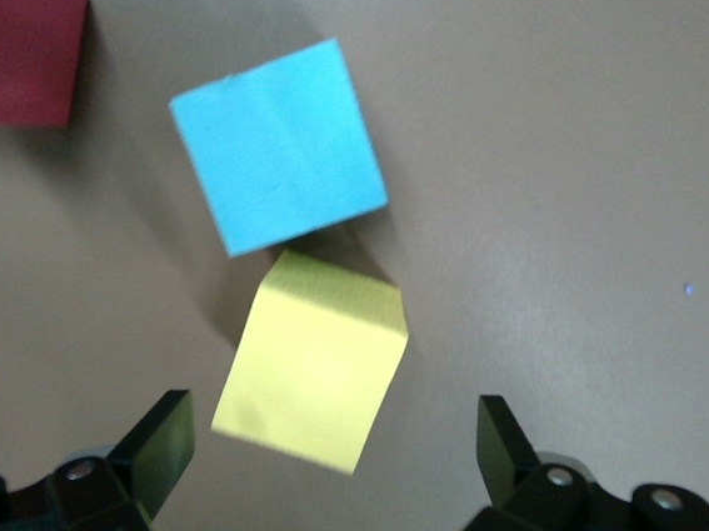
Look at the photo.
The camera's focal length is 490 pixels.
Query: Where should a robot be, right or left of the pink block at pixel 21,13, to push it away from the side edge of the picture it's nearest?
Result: Left.
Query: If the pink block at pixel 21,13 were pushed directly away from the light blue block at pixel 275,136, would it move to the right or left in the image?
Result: Left.
